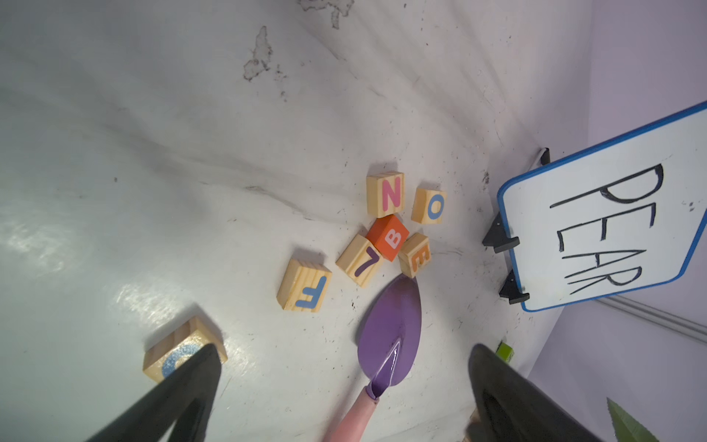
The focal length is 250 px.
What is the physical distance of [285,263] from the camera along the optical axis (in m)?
0.173

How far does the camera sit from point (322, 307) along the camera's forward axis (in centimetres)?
20.2

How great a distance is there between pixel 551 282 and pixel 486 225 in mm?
165

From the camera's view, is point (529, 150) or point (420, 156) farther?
point (529, 150)

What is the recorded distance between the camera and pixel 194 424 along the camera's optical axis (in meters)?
0.081

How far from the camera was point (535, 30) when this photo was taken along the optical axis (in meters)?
0.290

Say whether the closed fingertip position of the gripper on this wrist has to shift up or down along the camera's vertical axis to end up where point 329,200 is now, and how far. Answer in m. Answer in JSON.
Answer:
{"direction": "up", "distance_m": 0.062}

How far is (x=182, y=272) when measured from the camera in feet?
0.454

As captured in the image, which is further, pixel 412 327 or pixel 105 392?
pixel 412 327

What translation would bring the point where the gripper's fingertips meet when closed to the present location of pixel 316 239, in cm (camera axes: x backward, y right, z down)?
(-8.8, -2.4, -3.5)

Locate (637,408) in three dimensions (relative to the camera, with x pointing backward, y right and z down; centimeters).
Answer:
(-61.5, 72.0, 44.4)

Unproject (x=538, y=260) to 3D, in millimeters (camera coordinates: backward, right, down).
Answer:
(-357, 276, 58)

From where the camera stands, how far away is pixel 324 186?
177 mm

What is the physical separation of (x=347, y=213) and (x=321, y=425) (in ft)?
0.635

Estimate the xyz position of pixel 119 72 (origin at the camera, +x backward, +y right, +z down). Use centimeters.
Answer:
(-10.7, -9.9, -5.9)

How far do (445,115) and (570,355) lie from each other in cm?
88.6

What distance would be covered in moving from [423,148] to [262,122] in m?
0.145

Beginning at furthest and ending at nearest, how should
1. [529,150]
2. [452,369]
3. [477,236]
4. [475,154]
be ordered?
[452,369]
[529,150]
[477,236]
[475,154]

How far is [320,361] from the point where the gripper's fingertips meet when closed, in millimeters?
139

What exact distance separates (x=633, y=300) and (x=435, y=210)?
91.1 centimetres

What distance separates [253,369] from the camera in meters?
0.178

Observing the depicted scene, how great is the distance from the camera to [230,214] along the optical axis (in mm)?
146

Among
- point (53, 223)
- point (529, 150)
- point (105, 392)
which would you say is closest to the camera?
point (53, 223)

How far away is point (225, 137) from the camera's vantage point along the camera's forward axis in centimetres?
13.5

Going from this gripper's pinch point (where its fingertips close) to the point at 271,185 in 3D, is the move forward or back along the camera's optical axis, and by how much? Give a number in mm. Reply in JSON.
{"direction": "forward", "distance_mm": 60}

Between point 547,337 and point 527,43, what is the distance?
0.770 meters

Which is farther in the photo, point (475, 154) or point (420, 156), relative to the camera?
point (475, 154)
